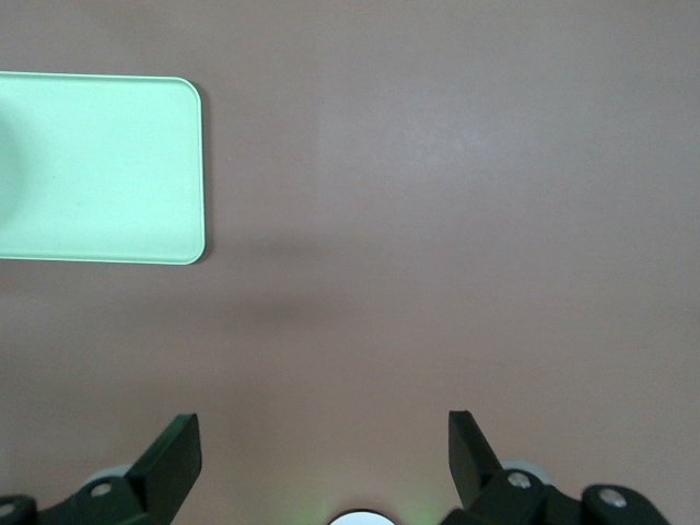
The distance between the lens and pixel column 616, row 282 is 63.4 centimeters.
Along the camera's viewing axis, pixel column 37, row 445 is 70.8 centimeters out.
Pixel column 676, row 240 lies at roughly 61.9 centimeters from the camera.
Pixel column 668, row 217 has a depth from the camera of 61.3 centimeters.
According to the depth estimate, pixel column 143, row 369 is 67.7 centimeters from the camera.
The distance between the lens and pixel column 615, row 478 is 69.7 centimeters.
